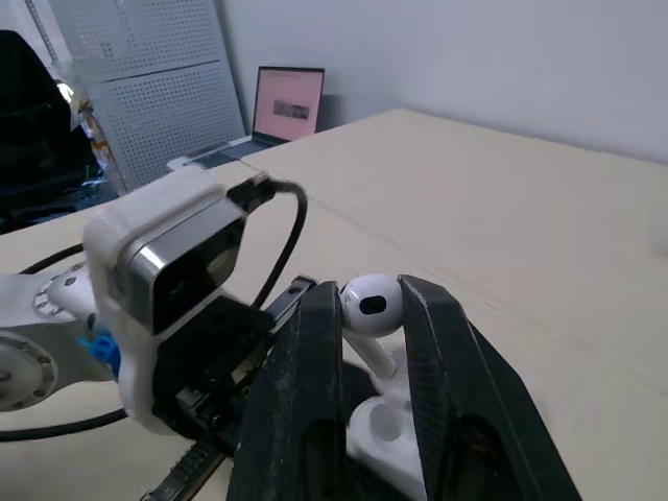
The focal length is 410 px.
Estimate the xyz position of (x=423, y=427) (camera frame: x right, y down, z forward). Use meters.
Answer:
(0.015, 0.031, 0.072)

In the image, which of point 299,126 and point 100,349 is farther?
point 299,126

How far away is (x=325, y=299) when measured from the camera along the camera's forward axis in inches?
3.47

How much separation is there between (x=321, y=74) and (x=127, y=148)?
633 millimetres

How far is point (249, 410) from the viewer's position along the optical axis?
2.47 inches

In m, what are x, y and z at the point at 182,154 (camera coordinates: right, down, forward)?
(-0.492, -0.312, 1.289)

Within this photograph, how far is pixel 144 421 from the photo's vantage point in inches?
6.11

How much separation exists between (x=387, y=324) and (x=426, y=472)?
0.035 metres

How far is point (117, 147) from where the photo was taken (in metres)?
1.169

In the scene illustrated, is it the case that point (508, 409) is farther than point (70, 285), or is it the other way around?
point (70, 285)

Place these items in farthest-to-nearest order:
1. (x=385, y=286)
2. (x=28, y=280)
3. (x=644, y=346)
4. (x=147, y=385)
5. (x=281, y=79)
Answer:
(x=281, y=79) > (x=644, y=346) > (x=28, y=280) > (x=147, y=385) > (x=385, y=286)

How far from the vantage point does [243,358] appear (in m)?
0.155

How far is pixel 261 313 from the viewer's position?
0.172 m

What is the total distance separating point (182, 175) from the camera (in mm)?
140

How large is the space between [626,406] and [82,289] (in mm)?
326

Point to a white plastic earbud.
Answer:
(373,303)

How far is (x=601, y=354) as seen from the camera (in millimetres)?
297

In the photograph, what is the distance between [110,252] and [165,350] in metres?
0.049
